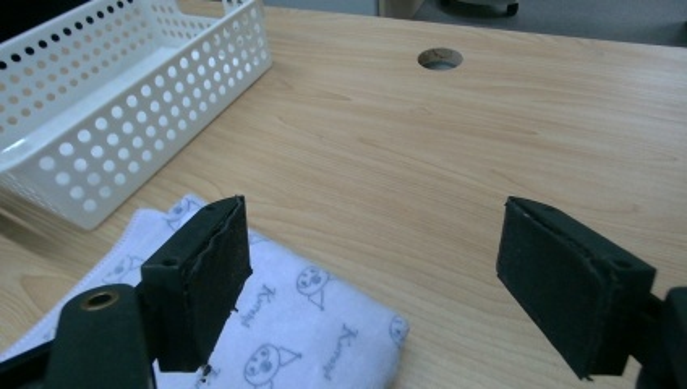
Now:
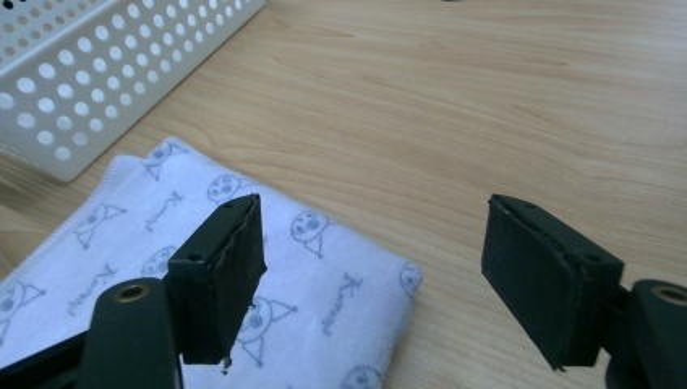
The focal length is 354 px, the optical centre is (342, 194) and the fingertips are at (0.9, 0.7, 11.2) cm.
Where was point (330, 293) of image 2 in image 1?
[330, 342]
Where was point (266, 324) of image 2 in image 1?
[275, 369]
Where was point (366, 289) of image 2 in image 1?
[361, 339]
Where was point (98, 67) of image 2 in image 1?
[126, 129]
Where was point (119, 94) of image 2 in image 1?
[141, 151]
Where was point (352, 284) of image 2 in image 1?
[349, 334]
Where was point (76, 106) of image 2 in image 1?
[105, 163]
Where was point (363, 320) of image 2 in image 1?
[359, 366]
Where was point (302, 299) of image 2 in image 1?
[306, 346]
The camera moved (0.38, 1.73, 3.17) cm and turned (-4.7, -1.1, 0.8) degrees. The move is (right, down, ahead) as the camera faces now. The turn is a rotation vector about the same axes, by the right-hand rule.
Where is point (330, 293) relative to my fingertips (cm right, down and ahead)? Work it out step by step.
Match in image 1: (330, 342)
Lens distortion: small
Without the rotation = (330, 342) rotated by (4.7, 1.1, -0.8) degrees = (339, 309)
Disparity in y = 309 - 293 = 16 px
Pixels from centre = 309 - 194 = 115 px
Depth = (focal length * move down - pixels from centre * move ahead) / disparity = (354 * 1.73 - 115 * 3.17) / 16 = (612.42 - 364.55) / 16 = 247.87 / 16 = 15.5 cm
Right of the camera = (x - centre x) * depth / focal length = (330 - 342) * 15.5 / 354 = -0.5 cm
Down from the camera = (y - centre y) * depth / focal length = (293 - 194) * 15.5 / 354 = 4.3 cm
Offset = (right, down, depth) - fingertips = (-0.5, 4.3, 15.5) - (0.9, 0.7, 11.2) = (-1.4, 3.6, 4.3) cm
Would closing now pinch that exact spot? no
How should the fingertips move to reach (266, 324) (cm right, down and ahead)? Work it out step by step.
Match in image 1: (275, 369)
Lens distortion: small
Without the rotation = (275, 369) rotated by (4.7, 1.1, -0.8) degrees = (286, 335)
Disparity in x = 286 - 266 = 20 px
Pixels from centre = 286 - 342 = -56 px
Depth = (focal length * move right - pixels from centre * move ahead) / disparity = (354 * 0.38 - (-56) * 3.17) / 20 = (134.52 - (-177.52)) / 20 = 312.04 / 20 = 15.6 cm
Right of the camera = (x - centre x) * depth / focal length = (266 - 342) * 15.6 / 354 = -3.3 cm
Down from the camera = (y - centre y) * depth / focal length = (324 - 194) * 15.6 / 354 = 5.7 cm
Offset = (right, down, depth) - fingertips = (-3.3, 5.7, 15.6) - (0.9, 0.7, 11.2) = (-4.2, 5.0, 4.4) cm
Would closing now pinch that exact spot? no
